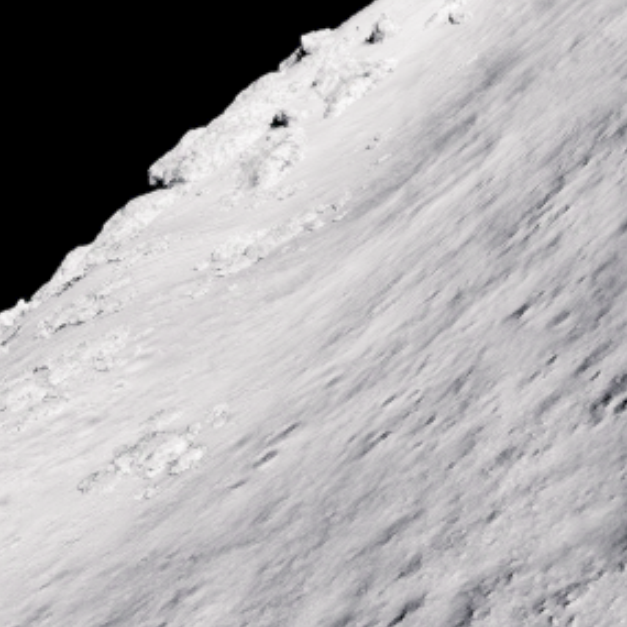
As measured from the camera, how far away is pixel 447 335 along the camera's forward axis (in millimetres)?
18400

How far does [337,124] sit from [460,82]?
13.7m

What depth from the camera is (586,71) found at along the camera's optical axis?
1310 inches

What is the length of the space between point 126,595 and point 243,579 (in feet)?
12.1

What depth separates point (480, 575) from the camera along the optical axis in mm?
10280

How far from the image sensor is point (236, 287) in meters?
34.6

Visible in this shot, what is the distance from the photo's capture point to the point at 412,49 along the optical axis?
253ft

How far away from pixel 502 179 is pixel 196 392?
1355 cm

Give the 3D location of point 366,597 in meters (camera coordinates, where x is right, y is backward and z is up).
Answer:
(0.71, -11.27, -4.39)

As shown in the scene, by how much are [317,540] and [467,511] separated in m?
3.23

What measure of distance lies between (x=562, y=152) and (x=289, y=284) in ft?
39.7

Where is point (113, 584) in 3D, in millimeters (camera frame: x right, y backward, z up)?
(-4921, -16540, -6570)

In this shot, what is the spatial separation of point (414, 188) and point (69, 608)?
25582mm

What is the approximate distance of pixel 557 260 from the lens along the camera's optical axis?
717 inches

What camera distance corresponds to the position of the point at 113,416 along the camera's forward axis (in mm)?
26772

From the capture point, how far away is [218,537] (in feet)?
52.3

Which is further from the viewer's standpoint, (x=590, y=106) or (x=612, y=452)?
(x=590, y=106)

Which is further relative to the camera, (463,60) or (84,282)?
(463,60)

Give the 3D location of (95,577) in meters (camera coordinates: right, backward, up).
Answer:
(-5.59, -17.23, -6.71)

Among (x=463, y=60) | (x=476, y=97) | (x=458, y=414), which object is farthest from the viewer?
(x=463, y=60)

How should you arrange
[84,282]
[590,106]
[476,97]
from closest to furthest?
[590,106], [476,97], [84,282]

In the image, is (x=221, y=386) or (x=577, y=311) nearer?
(x=577, y=311)

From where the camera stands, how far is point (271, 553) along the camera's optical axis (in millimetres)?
14173
